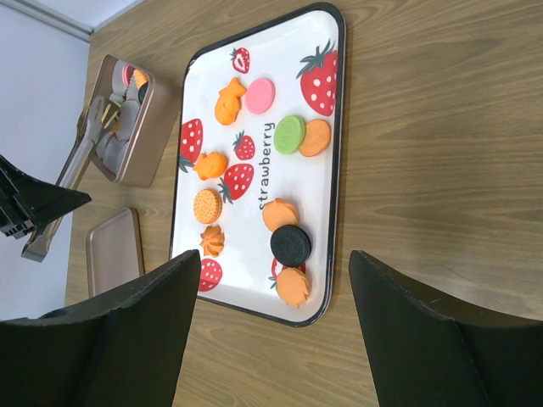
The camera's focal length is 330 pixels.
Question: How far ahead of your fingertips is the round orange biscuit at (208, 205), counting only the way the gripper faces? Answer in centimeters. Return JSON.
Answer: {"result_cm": 20.2}

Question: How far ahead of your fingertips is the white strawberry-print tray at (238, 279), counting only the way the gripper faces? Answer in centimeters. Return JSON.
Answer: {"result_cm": 11.2}

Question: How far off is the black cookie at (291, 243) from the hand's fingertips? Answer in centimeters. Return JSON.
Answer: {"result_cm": 20.5}

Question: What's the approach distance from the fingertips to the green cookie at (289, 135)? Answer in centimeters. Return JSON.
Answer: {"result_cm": 21.8}

